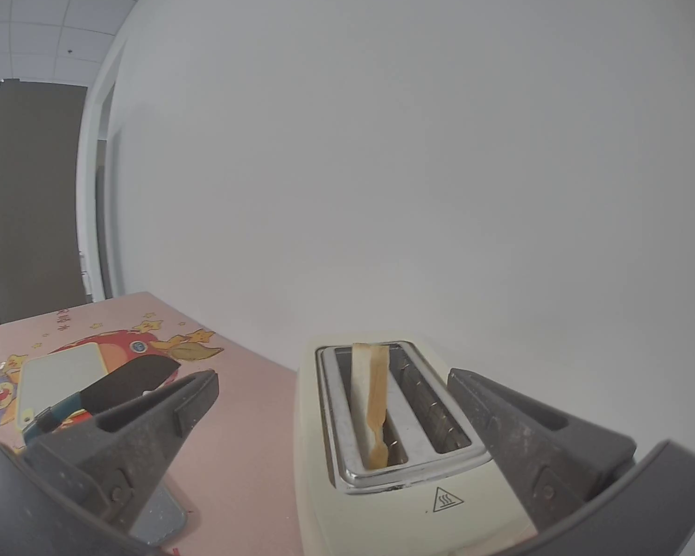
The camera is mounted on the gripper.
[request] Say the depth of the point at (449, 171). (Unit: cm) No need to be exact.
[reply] The camera is 25 cm from the point at (449, 171).
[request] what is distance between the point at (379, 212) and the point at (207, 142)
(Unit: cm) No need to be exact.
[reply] roughly 44 cm
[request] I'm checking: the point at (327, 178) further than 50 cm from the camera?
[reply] No
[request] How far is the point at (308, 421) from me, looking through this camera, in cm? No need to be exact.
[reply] The depth is 14 cm.
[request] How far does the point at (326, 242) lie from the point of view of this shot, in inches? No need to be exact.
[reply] I'd say 14 in.
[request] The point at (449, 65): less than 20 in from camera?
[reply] Yes
